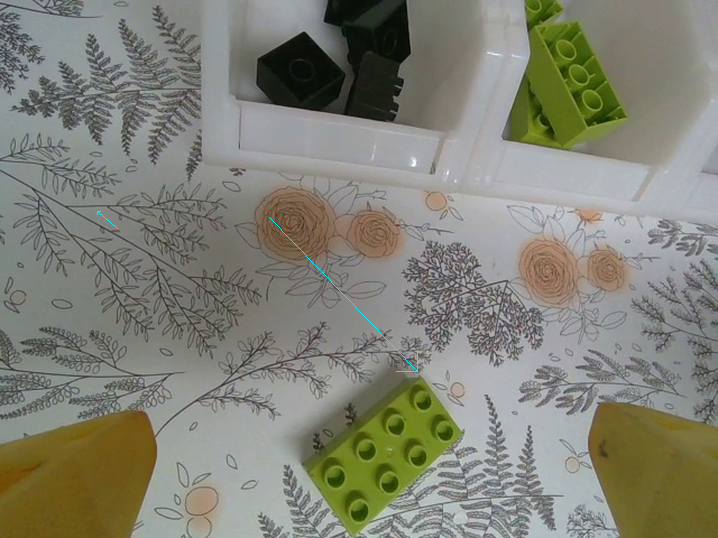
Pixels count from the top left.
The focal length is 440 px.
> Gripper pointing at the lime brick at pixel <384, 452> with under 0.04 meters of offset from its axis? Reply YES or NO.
NO.
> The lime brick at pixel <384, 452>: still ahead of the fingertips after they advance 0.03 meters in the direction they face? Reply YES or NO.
YES.
